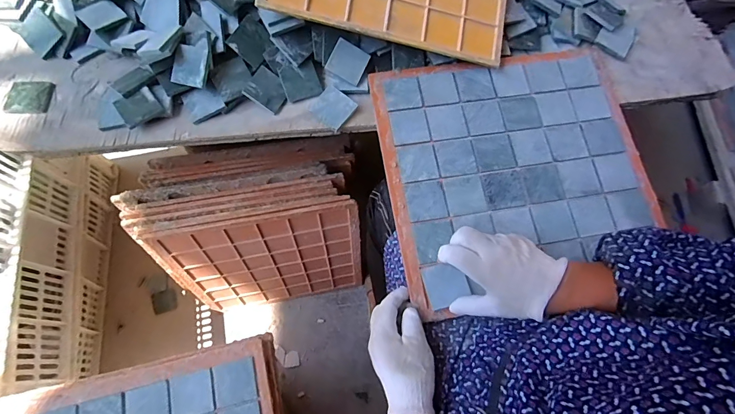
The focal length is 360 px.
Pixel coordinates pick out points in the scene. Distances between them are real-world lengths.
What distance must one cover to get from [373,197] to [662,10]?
577 millimetres

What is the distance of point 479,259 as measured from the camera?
14.80 inches

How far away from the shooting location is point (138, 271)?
2.809 feet

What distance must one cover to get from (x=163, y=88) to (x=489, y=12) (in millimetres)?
451

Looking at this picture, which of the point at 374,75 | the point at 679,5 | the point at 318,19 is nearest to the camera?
the point at 318,19

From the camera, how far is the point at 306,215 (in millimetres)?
612

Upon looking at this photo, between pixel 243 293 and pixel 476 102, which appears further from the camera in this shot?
pixel 243 293

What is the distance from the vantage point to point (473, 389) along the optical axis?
362mm

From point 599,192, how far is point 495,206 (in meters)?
0.141

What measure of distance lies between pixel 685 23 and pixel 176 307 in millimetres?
1131

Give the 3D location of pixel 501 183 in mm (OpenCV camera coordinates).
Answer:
(173, -31, 468)

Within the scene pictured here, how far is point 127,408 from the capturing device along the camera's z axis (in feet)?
1.421

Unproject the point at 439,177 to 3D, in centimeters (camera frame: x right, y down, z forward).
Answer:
(9.2, -3.8, 46.5)

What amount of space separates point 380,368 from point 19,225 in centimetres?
64.2

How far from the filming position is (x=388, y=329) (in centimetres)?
39.3

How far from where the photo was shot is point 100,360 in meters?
0.778

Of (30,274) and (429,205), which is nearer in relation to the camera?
(429,205)

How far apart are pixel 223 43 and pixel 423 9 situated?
266 mm

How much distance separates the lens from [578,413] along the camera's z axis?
248mm

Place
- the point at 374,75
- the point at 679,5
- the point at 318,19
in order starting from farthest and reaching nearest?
the point at 679,5 > the point at 374,75 > the point at 318,19

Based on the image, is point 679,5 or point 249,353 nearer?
point 249,353

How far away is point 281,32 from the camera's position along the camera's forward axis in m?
0.469

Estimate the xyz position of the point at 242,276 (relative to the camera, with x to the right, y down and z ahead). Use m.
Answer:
(-0.256, 0.142, 0.741)
